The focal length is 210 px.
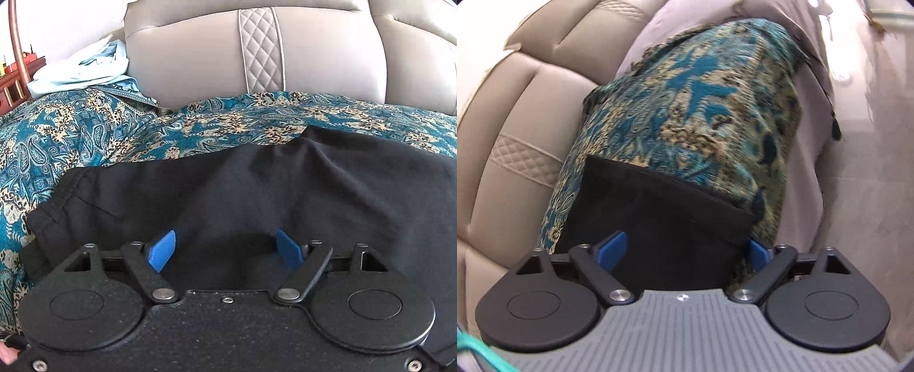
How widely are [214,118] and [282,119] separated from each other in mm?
131

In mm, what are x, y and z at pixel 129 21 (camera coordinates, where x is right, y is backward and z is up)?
(-284, -441, 460)

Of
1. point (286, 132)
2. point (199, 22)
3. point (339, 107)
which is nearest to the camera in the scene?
point (286, 132)

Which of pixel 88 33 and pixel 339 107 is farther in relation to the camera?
pixel 88 33

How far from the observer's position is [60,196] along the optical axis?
0.22 metres

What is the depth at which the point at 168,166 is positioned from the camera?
244mm

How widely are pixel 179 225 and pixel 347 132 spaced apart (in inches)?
8.22

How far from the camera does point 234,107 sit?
0.44 metres

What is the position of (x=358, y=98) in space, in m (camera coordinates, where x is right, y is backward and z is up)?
(0.317, -0.424, 0.202)

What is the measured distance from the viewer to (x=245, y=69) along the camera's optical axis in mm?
424

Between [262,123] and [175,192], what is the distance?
194mm

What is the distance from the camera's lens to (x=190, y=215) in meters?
0.18

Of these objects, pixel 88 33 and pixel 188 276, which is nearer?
pixel 188 276

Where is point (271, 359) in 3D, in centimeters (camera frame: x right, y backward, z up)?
(1.1, -3.7, -4.2)

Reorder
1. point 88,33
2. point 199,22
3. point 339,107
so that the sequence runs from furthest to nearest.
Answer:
point 88,33
point 199,22
point 339,107

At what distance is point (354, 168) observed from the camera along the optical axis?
0.18 m

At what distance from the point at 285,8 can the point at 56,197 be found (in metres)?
0.59

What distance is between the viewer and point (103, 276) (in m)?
0.07

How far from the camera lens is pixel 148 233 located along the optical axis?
18.1cm

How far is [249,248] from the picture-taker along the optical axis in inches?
6.30

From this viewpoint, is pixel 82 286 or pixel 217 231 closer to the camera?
pixel 82 286

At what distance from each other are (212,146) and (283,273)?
8.02 inches

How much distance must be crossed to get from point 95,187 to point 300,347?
0.27 meters
